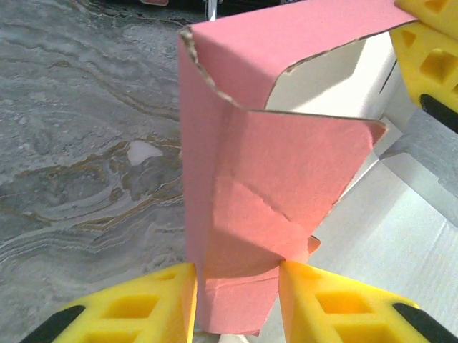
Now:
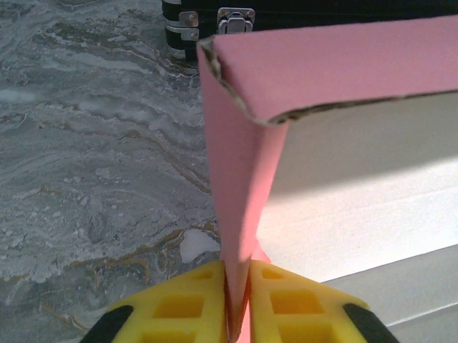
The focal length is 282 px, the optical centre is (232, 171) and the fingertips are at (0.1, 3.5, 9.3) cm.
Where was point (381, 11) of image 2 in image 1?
out of view
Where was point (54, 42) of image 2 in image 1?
out of view
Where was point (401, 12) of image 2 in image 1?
out of view
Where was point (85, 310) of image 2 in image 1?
[47, 207]
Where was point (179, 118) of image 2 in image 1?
[108, 53]
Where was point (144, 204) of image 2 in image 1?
[88, 123]
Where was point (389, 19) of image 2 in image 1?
out of view
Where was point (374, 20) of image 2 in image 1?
out of view
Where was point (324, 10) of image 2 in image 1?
out of view
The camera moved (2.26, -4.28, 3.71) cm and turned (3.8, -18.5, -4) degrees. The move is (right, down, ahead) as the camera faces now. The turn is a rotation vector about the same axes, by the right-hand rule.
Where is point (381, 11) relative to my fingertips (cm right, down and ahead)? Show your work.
Same point in image 1: out of view, so can't triangulate
Depth by eye: about 20.7 cm
Right of the camera: about 11.1 cm
Down from the camera: about -12.0 cm
From the fingertips = (right, down, depth) - fingertips = (11.1, -12.0, 20.7) - (0.1, 3.5, 9.3) = (11.0, -15.5, 11.4) cm
Would the fingertips close on that exact spot? no
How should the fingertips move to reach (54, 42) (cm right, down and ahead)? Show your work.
Same point in image 1: out of view, so can't triangulate
Depth by eye: about 24.2 cm
Right of the camera: about -15.6 cm
Down from the camera: about -11.3 cm
From the fingertips = (right, down, depth) - fingertips = (-15.6, -11.3, 24.2) - (0.1, 3.5, 9.3) = (-15.7, -14.8, 14.9) cm
Would the fingertips close on that exact spot? no
